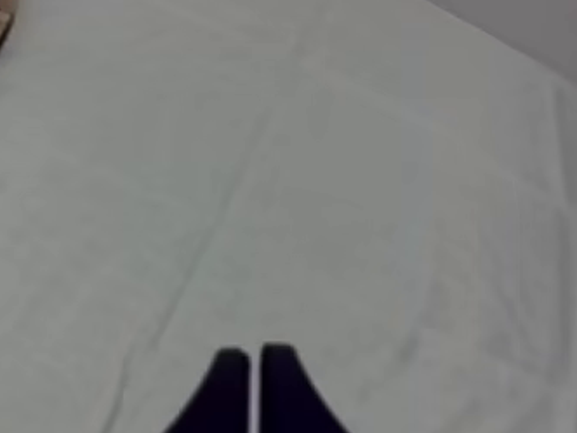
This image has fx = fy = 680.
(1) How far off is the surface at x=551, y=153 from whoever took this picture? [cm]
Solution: About 49.4 cm from the camera.
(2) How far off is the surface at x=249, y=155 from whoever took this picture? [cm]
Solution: About 38.9 cm from the camera.
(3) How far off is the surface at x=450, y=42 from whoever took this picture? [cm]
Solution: About 56.0 cm from the camera.
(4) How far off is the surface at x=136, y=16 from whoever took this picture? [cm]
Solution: About 45.8 cm from the camera.
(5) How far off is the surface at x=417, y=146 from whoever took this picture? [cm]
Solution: About 44.5 cm from the camera.
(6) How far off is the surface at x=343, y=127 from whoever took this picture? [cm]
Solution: About 43.2 cm from the camera.
